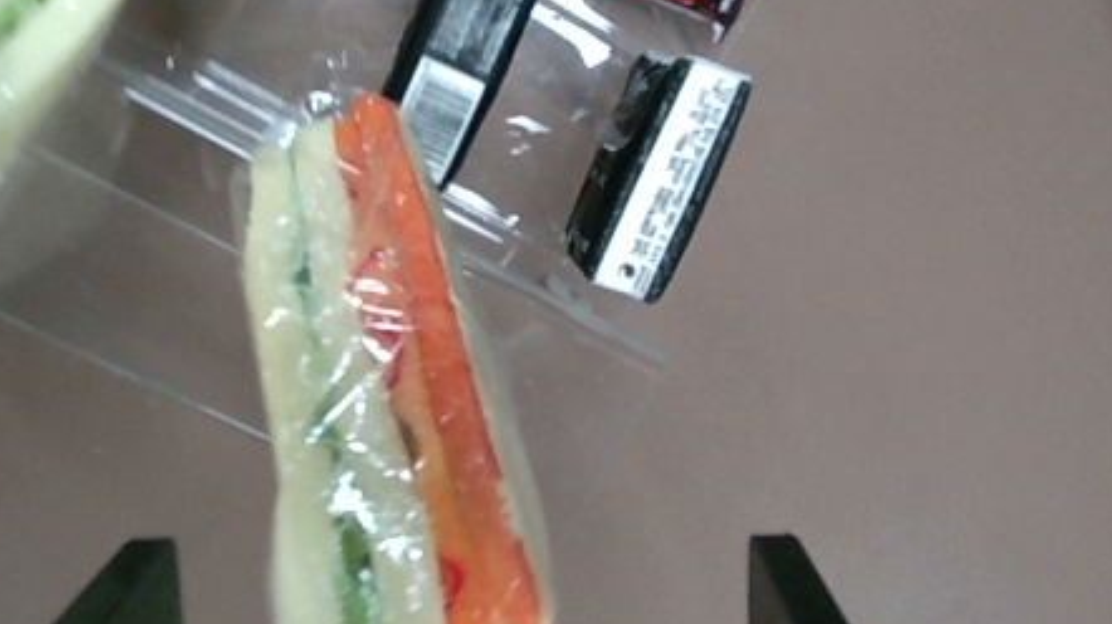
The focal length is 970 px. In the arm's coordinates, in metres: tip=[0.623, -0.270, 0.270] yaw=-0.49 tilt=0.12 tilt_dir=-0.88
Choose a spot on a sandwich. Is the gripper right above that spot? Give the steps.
Sandwich: pixel (386, 413)
Spot straight below the gripper: (460, 412)
Offset right in the picture ≈ -0.016 m
Offset up in the picture ≈ 0.000 m
Picture right, in the arm's axes = (cos(yaw), sin(yaw)) = (cos(-0.49), sin(-0.49)) = (0.882, -0.471)
Picture up, in the arm's axes = (-sin(yaw), cos(yaw)) = (0.471, 0.882)
Move = offset right * picture right + offset up * picture up = -0.016 * (0.882, -0.471) + 0.000 * (0.471, 0.882) = (-0.014, 0.008) m
Target = tip + move = (0.623, -0.270) + (-0.014, 0.008) = (0.609, -0.262) m
Length of the move = sqrt((-0.014)^2 + 0.008^2) = 0.016 m
Lined up (within 0.02 m)? 0.016 < 0.02, so yes
